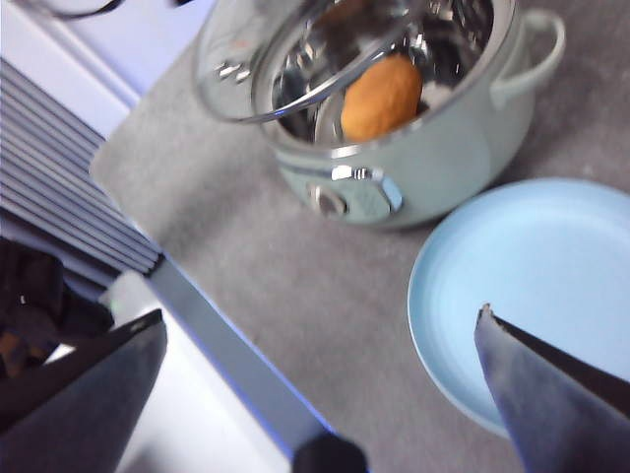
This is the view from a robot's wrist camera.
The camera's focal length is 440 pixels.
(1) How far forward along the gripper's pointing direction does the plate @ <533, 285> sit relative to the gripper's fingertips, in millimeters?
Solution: approx. 202 millimeters
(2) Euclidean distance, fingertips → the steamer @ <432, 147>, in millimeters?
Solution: approx. 237 millimeters
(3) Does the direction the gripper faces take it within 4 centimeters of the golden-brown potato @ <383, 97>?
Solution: no
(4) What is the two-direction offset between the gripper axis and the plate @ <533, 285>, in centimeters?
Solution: 16.8 centimeters right and 9.4 centimeters down
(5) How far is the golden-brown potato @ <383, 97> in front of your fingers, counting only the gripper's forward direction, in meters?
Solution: approx. 0.294 meters
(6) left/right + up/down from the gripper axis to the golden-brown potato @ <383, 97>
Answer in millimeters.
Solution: 54 millimeters right and 44 millimeters up
